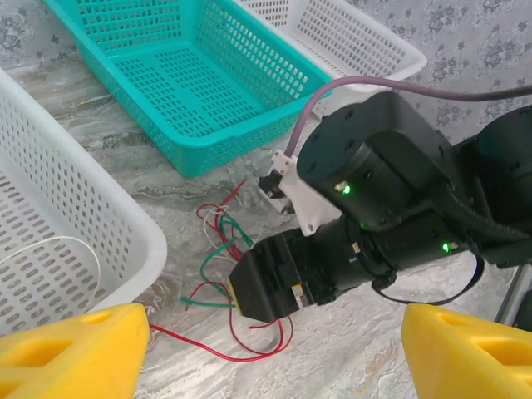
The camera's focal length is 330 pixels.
What's the distance between the gripper's fingertips and the white basket seen at (56, 190) in centimeters?
about 31.9 cm

